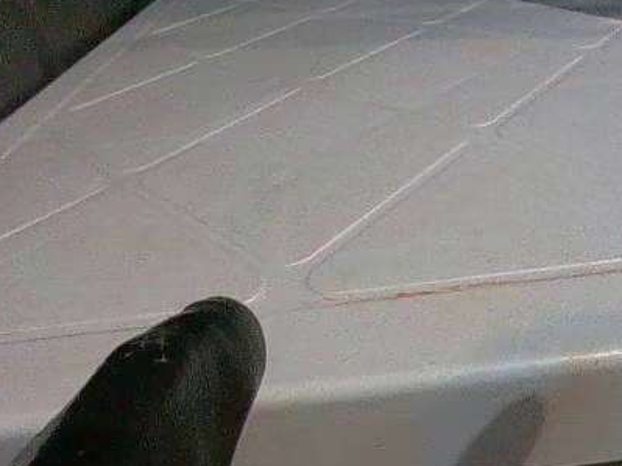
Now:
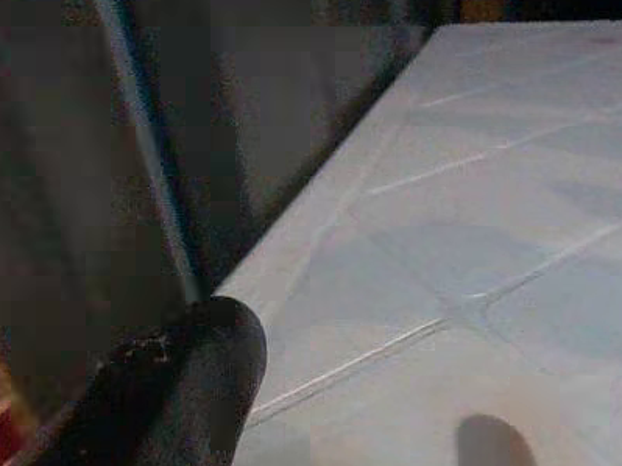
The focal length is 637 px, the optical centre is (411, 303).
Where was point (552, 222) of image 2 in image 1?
[237, 102]
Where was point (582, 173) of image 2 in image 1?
[280, 62]
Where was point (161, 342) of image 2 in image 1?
on the gripper
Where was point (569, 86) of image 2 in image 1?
out of view
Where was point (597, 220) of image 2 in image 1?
[277, 94]
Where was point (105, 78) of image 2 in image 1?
out of view
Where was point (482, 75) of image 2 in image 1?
[222, 0]
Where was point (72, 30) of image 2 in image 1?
out of view
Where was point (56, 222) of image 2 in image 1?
out of view
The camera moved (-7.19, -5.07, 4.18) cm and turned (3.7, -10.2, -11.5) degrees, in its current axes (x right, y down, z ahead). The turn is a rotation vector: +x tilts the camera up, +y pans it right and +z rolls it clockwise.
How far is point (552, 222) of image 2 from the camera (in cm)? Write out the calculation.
Same point in image 1: (237, 102)
Lens distortion: small
Corrected for the turn = (237, 102) rotated by (-3.7, 10.2, 11.5) degrees = (393, 133)
Disparity in x = 393 - 552 = -159 px
Pixels from centre = 393 - 411 = -18 px
Depth = (focal length * move right - pixels from centre * move ahead) / disparity = (637 * (-7.19) - (-18) * 4.18) / (-159) = (-4580.03 - (-75.24)) / (-159) = -4504.79 / (-159) = 28.3 cm
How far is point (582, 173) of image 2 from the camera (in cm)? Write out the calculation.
Same point in image 1: (280, 62)
Lens distortion: small
Corrected for the turn = (280, 62) rotated by (-3.7, 10.2, 11.5) degrees = (441, 102)
Disparity in x = 441 - 582 = -141 px
Pixels from centre = 441 - 411 = 30 px
Depth = (focal length * move right - pixels from centre * move ahead) / disparity = (637 * (-7.19) - 30 * 4.18) / (-141) = (-4580.03 - 125.4) / (-141) = -4705.43 / (-141) = 33.4 cm
